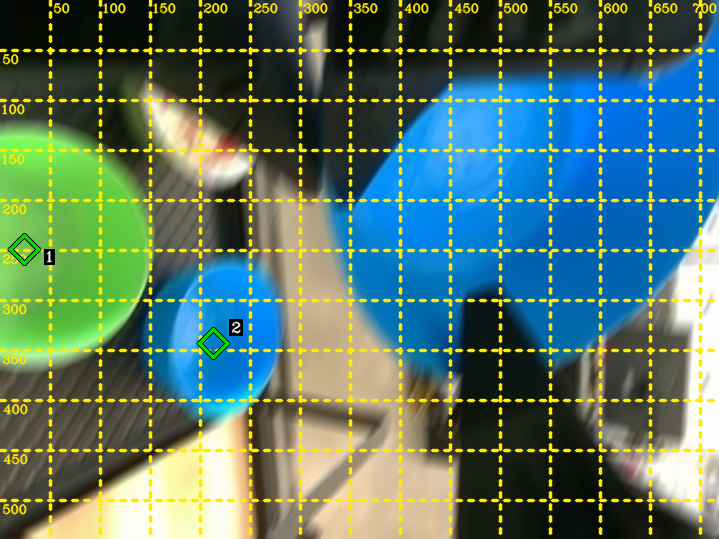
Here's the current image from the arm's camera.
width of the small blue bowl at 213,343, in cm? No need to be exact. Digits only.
11
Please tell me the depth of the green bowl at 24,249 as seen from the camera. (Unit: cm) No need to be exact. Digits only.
28
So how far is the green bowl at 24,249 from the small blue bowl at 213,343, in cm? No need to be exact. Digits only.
17
